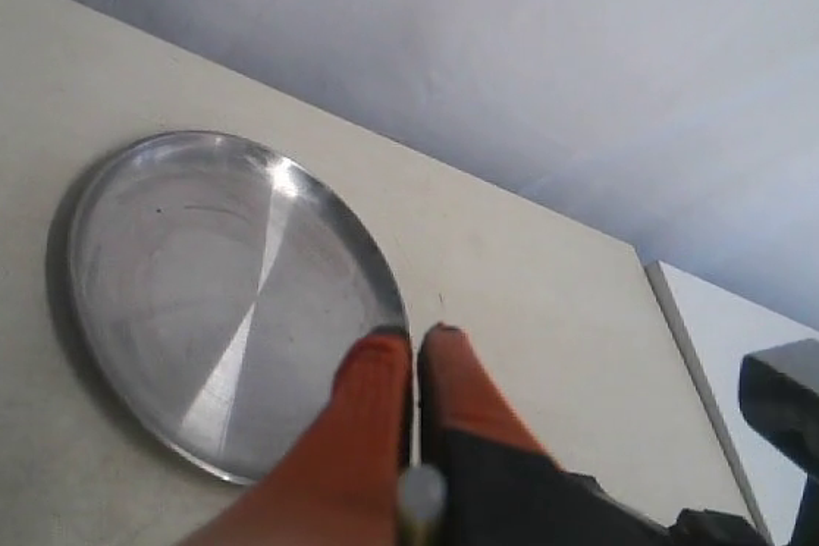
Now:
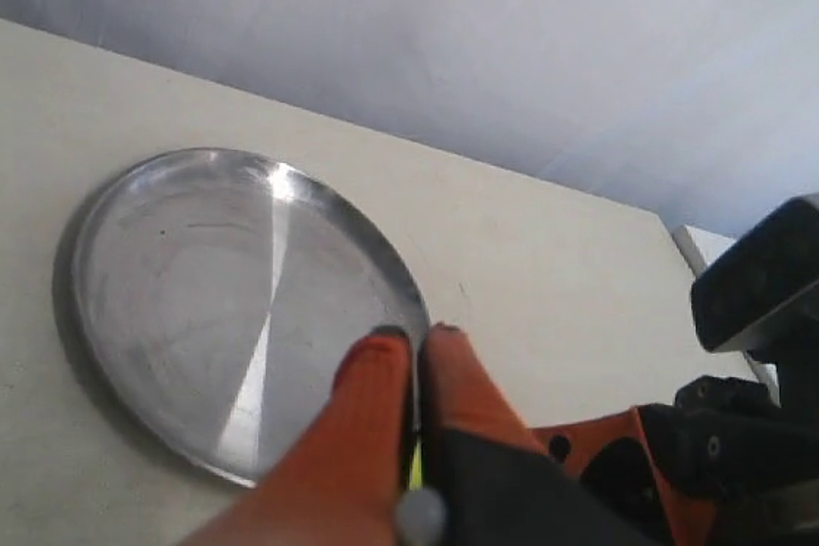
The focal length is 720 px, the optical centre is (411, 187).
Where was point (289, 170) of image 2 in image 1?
[291, 164]
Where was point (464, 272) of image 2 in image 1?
[445, 282]
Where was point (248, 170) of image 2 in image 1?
[248, 159]
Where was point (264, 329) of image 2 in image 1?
[247, 319]
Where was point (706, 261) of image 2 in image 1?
[675, 299]
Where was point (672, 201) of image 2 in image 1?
[647, 234]
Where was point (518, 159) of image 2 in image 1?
[505, 175]
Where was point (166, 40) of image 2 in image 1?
[175, 15]
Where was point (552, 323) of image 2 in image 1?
[524, 342]
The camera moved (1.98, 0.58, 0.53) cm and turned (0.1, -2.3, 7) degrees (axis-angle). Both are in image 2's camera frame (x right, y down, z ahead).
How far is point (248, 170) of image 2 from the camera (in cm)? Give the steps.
Match in image 1: (248, 159)
Lens distortion: small
Without the rotation = (248, 159) rotated by (-0.1, 2.3, -7) degrees = (276, 179)
Disparity in x = 276 - 248 = 28 px
Pixels from centre = 276 - 411 = -135 px
Depth = (focal length · move right - pixels from centre · move ahead) / disparity = (720 · 1.98 - (-135) · 0.53) / 28 = (1425.6 - (-71.55)) / 28 = 1497.15 / 28 = 53.5 cm
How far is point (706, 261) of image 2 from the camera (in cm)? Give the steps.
Match in image 1: (675, 299)
Lens distortion: small
Without the rotation = (675, 299) rotated by (-0.1, 2.3, -7) degrees = (720, 267)
Disparity in x = 720 - 706 = 14 px
Pixels from centre = 720 - 411 = 309 px
Depth = (focal length · move right - pixels from centre · move ahead) / disparity = (720 · 1.98 - 309 · 0.53) / 14 = (1425.6 - 163.77) / 14 = 1261.83 / 14 = 90.1 cm
